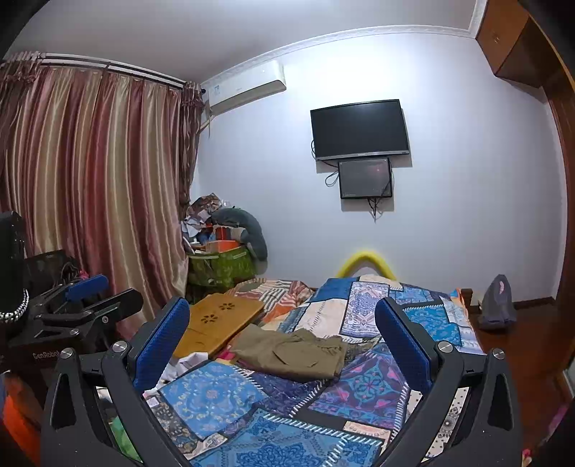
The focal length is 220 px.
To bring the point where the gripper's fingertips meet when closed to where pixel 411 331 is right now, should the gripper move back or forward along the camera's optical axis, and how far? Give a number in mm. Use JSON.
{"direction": "back", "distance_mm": 44}

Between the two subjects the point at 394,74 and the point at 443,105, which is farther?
the point at 394,74

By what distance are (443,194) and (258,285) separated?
1474 millimetres

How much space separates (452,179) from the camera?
1240 millimetres

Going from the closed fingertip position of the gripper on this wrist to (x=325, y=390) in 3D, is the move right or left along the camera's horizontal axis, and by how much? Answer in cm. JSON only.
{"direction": "right", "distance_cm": 9.9}

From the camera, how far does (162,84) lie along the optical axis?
1692 millimetres

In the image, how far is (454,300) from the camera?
0.807m

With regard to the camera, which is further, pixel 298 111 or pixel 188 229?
pixel 188 229

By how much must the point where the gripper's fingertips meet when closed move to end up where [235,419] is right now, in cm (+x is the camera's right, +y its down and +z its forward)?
(-9.6, 34.7, 21.9)

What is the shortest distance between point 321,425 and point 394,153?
5.301 ft

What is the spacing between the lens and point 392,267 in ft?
5.170

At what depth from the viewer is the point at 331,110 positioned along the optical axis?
1510 millimetres

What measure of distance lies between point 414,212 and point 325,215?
718 mm

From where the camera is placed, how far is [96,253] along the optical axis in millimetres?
1212

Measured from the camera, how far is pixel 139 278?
1.474 m

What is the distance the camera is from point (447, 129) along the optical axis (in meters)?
1.169

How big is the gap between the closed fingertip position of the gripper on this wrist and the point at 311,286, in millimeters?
1841

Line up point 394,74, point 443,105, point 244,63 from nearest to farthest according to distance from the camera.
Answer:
point 443,105
point 394,74
point 244,63

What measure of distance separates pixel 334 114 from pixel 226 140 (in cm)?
113.8

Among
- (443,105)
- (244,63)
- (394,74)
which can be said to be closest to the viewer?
(443,105)

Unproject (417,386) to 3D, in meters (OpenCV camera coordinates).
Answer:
(0.060, 0.065, 0.067)

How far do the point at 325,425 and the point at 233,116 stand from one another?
7.874 ft

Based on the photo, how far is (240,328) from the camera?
2.831 feet

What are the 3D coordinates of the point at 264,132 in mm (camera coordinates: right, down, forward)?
(-152, -972, 1880)

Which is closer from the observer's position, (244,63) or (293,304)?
(293,304)

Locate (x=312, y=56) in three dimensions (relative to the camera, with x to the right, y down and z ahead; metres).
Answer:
(0.291, -1.655, 1.506)

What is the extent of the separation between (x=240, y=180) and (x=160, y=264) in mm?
1073
